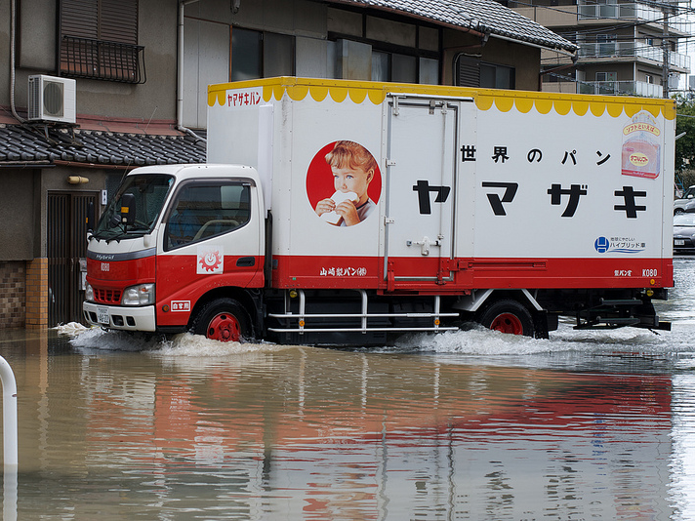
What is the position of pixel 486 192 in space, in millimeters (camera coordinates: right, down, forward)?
(1854, -904, 14126)

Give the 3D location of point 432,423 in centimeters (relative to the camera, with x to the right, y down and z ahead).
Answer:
(73, 139, 901)

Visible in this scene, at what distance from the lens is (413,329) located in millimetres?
14107

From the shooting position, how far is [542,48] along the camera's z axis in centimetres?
2652

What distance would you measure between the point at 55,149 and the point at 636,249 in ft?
28.7

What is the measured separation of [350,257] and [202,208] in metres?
1.98

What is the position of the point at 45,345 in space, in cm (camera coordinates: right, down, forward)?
(-403, 114, 1421)

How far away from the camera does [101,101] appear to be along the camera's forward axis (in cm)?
1845

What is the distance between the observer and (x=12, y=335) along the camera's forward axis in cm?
1552

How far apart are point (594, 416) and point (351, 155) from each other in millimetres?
5238

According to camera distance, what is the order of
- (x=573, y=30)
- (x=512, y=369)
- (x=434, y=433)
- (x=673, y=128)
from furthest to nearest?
(x=573, y=30) > (x=673, y=128) > (x=512, y=369) > (x=434, y=433)

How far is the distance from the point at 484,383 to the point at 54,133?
356 inches

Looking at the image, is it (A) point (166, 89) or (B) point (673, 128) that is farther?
(A) point (166, 89)

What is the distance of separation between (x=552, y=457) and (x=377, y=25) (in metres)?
17.2

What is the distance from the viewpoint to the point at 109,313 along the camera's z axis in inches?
509

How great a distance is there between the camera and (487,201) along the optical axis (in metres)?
14.1

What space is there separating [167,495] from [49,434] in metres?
2.09

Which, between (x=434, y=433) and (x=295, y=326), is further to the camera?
(x=295, y=326)

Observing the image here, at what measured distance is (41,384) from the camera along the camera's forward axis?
35.2ft

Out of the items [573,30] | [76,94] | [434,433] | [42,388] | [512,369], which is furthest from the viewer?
[573,30]

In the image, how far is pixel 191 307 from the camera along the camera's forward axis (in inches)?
506

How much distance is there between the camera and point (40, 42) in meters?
17.4

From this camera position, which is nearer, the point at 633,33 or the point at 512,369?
the point at 512,369
